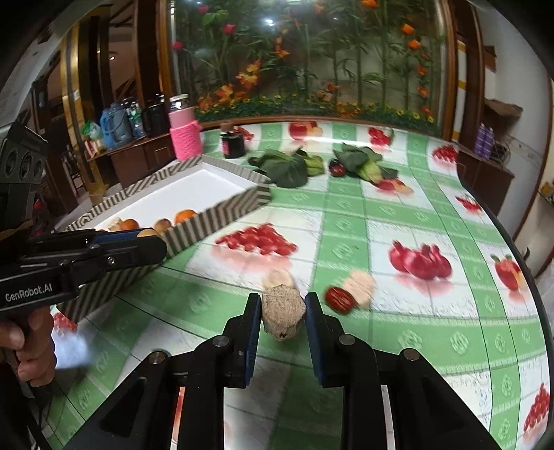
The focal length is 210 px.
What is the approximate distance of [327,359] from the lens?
0.071 m

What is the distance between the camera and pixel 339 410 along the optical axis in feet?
0.366

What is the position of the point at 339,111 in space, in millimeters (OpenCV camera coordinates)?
(349, -778, 1021)

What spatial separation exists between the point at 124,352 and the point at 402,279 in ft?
0.930

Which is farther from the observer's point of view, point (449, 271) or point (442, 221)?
point (442, 221)

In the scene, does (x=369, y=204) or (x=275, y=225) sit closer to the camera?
(x=275, y=225)

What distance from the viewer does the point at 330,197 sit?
12.42 inches

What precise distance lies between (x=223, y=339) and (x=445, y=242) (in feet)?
0.976

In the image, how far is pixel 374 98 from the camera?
95.6 cm

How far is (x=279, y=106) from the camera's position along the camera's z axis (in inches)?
42.93

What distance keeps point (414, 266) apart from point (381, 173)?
0.672ft

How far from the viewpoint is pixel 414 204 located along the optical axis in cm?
30.1

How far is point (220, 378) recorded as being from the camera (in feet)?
0.206

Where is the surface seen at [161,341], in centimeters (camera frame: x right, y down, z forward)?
(-10.2, 8.3, 15.4)

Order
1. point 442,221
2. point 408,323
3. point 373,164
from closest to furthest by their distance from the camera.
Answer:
point 408,323, point 442,221, point 373,164

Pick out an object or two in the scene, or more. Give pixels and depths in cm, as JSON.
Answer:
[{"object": "dark jar", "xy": [233, 144], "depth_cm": 45.9}, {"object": "red date", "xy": [340, 299], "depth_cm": 16.7}, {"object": "pink-sleeved jar", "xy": [184, 133], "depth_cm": 45.6}]

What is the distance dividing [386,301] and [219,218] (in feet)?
0.686

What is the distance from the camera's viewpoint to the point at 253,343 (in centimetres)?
8.4
